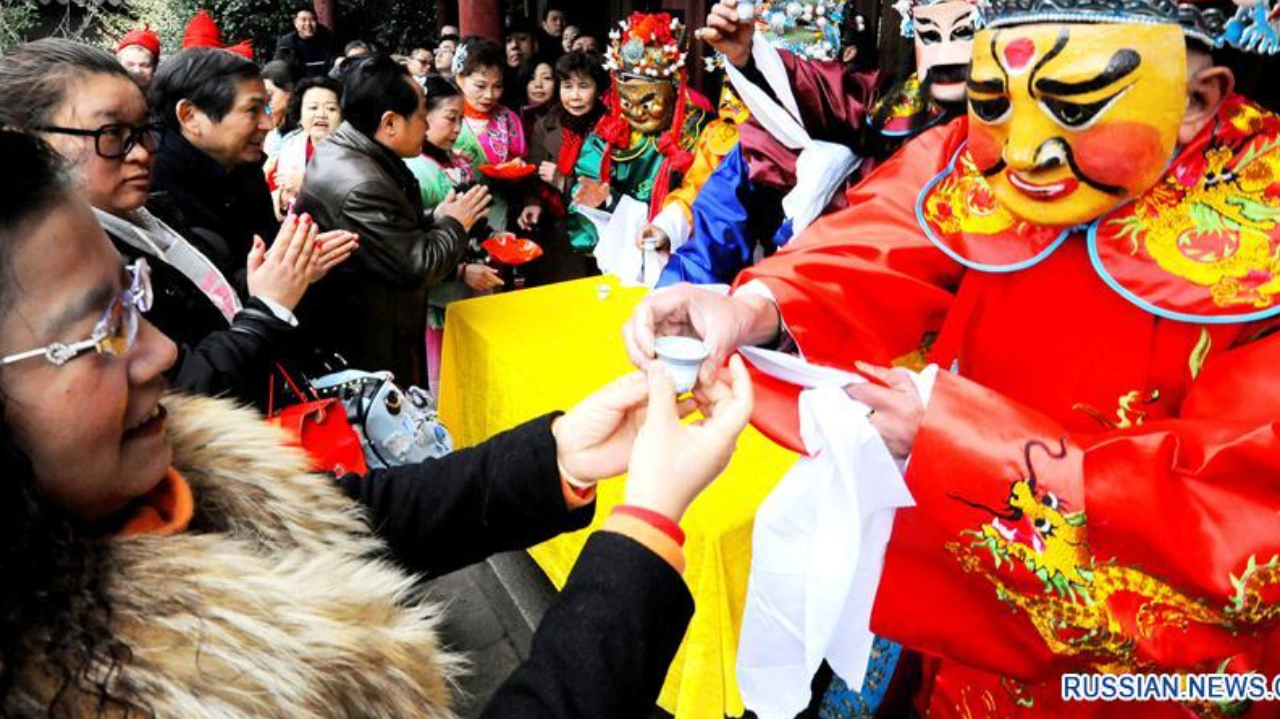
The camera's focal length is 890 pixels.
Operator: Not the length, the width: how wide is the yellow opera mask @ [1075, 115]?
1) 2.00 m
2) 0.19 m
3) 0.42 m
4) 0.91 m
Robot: 2) 0.19 m
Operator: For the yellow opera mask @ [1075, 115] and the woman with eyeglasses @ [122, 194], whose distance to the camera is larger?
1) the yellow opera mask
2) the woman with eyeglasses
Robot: 2) the woman with eyeglasses
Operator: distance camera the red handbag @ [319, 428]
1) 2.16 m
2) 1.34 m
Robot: 2) 1.34 m
